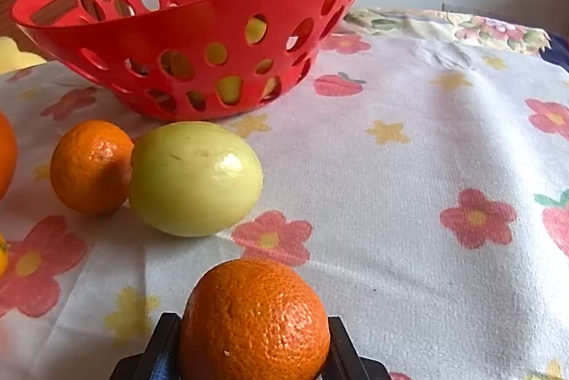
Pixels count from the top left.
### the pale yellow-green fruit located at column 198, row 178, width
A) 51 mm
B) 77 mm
A) 51 mm

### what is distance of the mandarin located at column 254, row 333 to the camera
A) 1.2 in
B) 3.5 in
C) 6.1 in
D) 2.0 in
B) 3.5 in

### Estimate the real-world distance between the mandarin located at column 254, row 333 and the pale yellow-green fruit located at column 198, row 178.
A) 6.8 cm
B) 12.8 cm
A) 6.8 cm

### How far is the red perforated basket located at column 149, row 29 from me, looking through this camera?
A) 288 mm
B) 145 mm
B) 145 mm

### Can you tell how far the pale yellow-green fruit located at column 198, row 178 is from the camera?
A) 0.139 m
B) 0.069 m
A) 0.139 m

